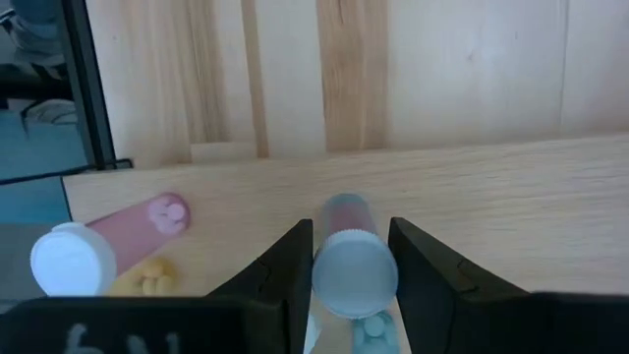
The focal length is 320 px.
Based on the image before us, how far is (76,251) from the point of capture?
0.338 ft

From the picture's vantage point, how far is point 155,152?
20.7 centimetres

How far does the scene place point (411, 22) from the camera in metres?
0.175

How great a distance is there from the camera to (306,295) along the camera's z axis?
0.308ft

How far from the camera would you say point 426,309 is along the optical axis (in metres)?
0.076

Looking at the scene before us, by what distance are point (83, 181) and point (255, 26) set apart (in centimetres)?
12.7

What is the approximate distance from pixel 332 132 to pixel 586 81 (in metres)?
0.139

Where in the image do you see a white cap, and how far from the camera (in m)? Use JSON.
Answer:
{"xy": [351, 267], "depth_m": 0.095}

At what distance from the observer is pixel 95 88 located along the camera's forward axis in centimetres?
20.3

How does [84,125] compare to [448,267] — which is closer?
[448,267]

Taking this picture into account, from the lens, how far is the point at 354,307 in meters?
0.094

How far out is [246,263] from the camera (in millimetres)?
165

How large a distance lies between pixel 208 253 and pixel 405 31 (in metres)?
0.160

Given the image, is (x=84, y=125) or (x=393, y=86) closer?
(x=393, y=86)

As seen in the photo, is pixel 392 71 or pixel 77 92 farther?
pixel 77 92

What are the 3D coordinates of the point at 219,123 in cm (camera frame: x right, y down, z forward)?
(-6.2, -3.5, 19.8)

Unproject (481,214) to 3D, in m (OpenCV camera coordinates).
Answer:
(0.074, 0.016, 0.146)

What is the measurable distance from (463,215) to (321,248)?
0.269 feet
